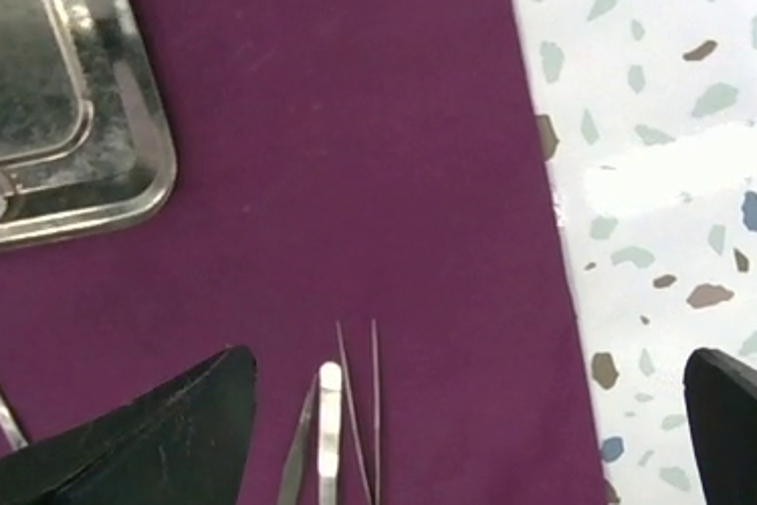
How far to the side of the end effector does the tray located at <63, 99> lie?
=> Approximately 181 mm to the left.
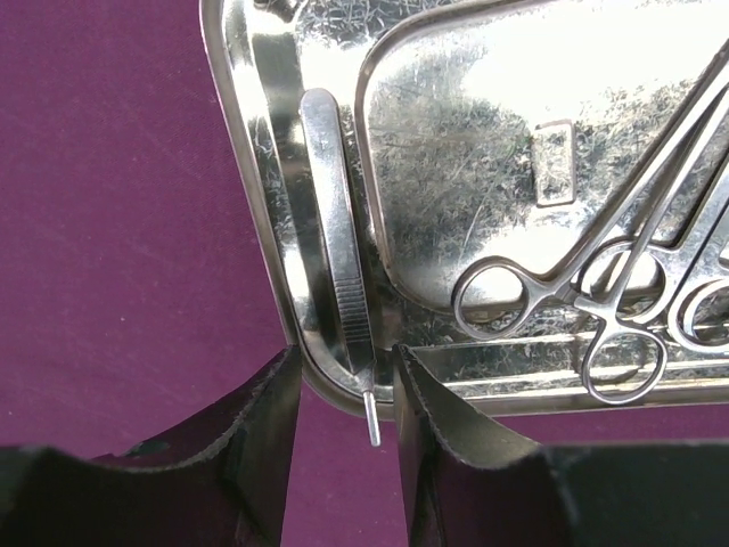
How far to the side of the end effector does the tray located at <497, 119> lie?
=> Approximately 45 mm to the right.
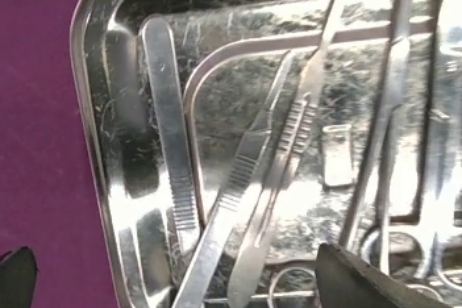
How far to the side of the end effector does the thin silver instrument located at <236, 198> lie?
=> Approximately 21 mm to the right.
